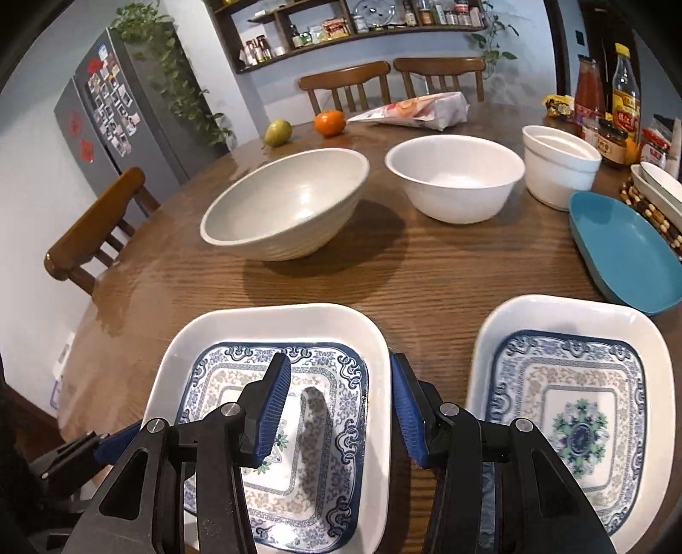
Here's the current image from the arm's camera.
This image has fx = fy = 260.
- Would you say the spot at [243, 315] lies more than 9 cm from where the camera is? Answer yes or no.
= Yes
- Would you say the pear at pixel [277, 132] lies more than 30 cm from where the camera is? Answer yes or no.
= Yes
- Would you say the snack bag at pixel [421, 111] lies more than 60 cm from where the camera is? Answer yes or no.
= No
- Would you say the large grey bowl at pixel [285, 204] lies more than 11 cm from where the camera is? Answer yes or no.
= Yes
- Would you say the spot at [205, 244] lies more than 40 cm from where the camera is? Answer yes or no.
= No
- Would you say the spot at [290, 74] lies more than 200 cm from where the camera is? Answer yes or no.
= No
